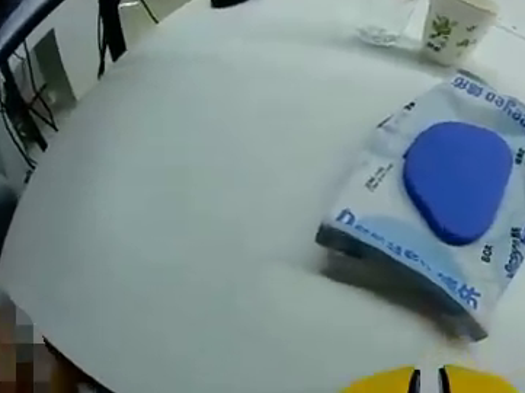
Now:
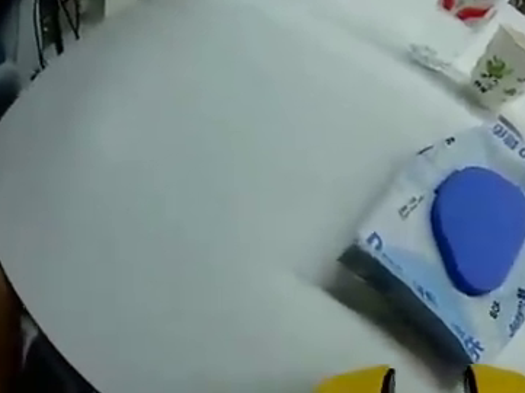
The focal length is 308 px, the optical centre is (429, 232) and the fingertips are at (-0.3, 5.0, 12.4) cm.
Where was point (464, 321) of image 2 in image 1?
[454, 271]
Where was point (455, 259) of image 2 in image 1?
[435, 215]
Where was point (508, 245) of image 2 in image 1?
[491, 188]
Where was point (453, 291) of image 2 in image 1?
[437, 245]
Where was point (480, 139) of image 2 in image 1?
[443, 95]
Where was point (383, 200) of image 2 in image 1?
[349, 178]
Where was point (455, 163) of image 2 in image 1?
[420, 125]
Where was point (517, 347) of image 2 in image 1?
[519, 287]
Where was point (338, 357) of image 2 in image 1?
[344, 333]
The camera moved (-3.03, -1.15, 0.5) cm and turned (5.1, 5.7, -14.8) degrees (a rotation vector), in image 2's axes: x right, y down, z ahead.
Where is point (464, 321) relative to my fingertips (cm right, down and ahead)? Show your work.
Same point in image 1: (454, 271)
Lens distortion: small
With the camera's turn undone = (454, 271) rotated by (-5.1, -5.7, 14.8) degrees = (409, 300)
Parallax in x = 409 − 464 = -55 px
Pixels from centre = 409 − 429 = -20 px
Depth = (focal length × move right − pixels from centre × move ahead) ÷ parallax = (308 × (-3.03) − (-20) × 0.5) ÷ (-55) = (-933.24 − (-10)) ÷ (-55) = -923.24 ÷ (-55) = 16.8 cm
Right of the camera ≈ 2.0 cm
Down from the camera ≈ 5.0 cm
Offset = (right, down, depth) − fingertips = (2.0, 5.0, 16.8) − (-0.3, 5.0, 12.4) = (2.3, 0.0, 4.4) cm
If I closed now, would that point be between the fingertips? no
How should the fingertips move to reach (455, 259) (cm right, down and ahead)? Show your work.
Same point in image 1: (435, 215)
Lens distortion: small
With the camera's turn undone = (435, 215) rotated by (-5.1, -5.7, 14.8) degrees = (405, 240)
Parallax in x = 405 − 455 = -50 px
Pixels from centre = 405 − 429 = -24 px
Depth = (focal length × move right − pixels from centre × move ahead) ÷ parallax = (308 × (-3.03) − (-24) × 0.5) ÷ (-50) = (-933.24 − (-12)) ÷ (-50) = -921.24 ÷ (-50) = 18.4 cm
Right of the camera = (x − centre x) × depth ÷ focal length = (455 − 429) × 18.4 ÷ 308 = 1.6 cm
Down from the camera = (y − centre y) × depth ÷ focal length = (259 − 232) × 18.4 ÷ 308 = 1.6 cm
Offset = (right, down, depth) − fingertips = (1.6, 1.6, 18.4) − (-0.3, 5.0, 12.4) = (1.9, -3.4, 6.0) cm
If I closed now, would that point be between the fingertips? no
